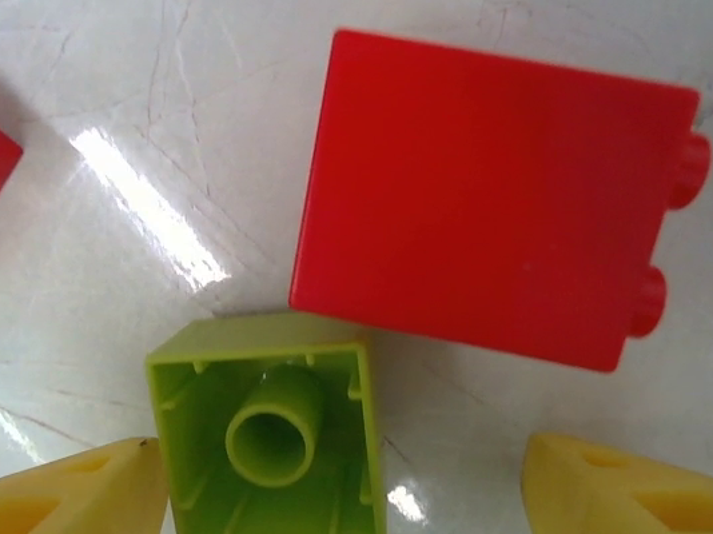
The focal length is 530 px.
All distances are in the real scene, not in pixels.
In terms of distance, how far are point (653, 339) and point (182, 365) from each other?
3.05 inches

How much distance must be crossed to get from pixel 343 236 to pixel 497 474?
0.203 feet

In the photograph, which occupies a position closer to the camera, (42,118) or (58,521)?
(58,521)

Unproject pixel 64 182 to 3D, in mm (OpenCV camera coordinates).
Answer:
(-53, -15, 92)

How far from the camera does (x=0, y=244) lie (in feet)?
0.312

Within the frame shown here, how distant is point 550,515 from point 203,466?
0.184ft

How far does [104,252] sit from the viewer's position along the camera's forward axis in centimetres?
9.4

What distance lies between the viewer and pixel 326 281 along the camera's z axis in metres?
0.061

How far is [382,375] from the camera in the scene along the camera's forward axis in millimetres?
95

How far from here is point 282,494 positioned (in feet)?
0.274

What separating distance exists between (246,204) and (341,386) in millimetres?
36

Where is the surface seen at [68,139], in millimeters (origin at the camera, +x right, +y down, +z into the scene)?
(-51, -23, 90)

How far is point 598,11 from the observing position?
0.081 metres

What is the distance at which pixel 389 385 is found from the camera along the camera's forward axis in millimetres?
95

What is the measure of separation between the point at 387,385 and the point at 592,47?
65 millimetres

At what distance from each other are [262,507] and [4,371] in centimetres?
6.0

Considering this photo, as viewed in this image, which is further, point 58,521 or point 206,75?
point 206,75

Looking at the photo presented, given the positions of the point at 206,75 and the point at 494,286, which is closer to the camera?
the point at 494,286

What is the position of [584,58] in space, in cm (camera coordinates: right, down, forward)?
(3.5, -3.2, 8.2)

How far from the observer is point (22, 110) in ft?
0.295

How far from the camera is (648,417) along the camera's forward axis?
9.3cm
